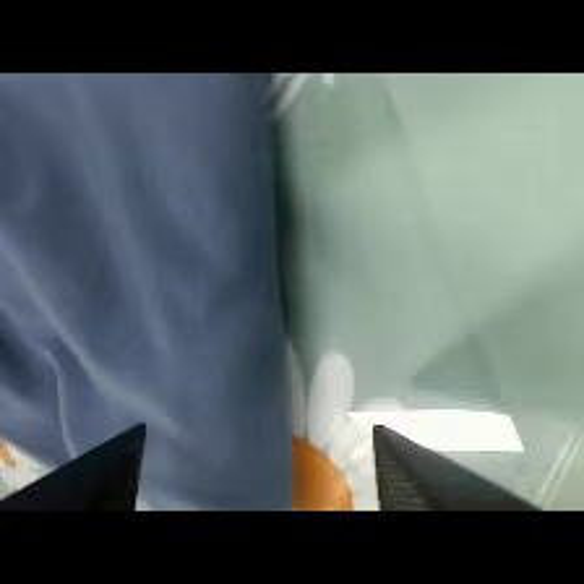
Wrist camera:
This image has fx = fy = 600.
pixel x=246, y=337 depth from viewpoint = 19.3 cm
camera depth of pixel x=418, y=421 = 17.1 cm
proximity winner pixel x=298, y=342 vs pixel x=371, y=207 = pixel x=371, y=207
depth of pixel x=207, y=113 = 15.9 cm
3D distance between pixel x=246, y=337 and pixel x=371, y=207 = 6.4 cm
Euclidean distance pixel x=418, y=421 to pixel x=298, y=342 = 4.3 cm
